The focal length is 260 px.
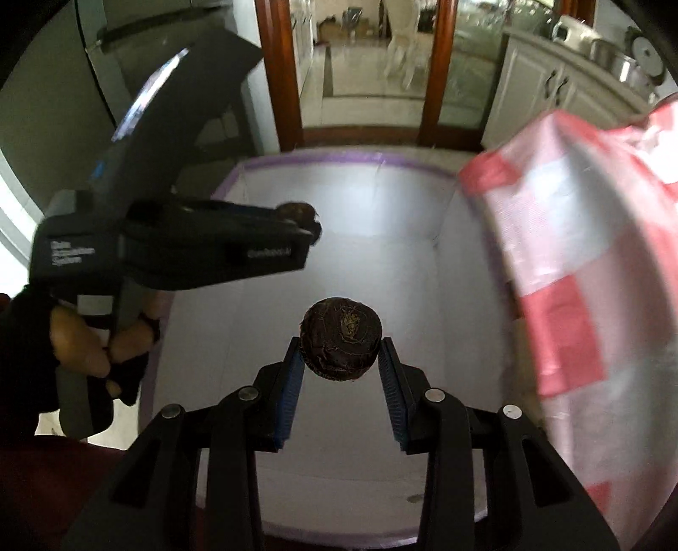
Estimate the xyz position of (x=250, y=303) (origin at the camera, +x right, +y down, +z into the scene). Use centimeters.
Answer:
(-10.6, 2.6, 29.4)

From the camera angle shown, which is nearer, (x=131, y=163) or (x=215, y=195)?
(x=131, y=163)

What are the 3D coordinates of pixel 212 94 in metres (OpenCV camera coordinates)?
(-0.048, -0.070, 0.071)

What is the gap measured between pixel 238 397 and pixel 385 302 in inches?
9.25

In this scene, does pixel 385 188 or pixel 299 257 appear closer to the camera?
pixel 299 257

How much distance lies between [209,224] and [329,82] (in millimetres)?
2424

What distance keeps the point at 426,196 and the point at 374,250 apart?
9.4 cm

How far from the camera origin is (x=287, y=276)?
31.1cm

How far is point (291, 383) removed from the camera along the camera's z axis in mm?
89

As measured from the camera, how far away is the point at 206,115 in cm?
7.4

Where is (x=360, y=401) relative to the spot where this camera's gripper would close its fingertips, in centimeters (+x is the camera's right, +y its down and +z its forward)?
(1.9, 8.3, 11.0)

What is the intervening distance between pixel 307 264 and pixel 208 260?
0.235 metres

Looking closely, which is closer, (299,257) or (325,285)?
(299,257)

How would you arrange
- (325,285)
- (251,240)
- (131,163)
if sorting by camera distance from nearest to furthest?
(131,163)
(251,240)
(325,285)

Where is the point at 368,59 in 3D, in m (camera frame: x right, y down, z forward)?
(0.315, -2.443, 2.103)

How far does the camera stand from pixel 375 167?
0.259m

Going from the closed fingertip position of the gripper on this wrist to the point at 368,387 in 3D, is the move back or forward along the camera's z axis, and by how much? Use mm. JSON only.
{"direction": "forward", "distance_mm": 117}

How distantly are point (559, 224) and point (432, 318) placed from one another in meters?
0.200

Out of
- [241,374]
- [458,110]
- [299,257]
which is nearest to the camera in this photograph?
[299,257]

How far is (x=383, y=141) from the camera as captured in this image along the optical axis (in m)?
1.246

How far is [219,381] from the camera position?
248 mm

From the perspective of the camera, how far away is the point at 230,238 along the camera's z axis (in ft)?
0.284

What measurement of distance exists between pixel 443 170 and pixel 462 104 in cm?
130.4

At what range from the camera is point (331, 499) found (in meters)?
0.187

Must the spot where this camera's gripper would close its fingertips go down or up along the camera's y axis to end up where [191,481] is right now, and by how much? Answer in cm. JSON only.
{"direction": "down", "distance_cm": 1.8}

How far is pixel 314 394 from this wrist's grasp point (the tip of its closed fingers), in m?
0.141

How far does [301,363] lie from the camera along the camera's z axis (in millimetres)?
108
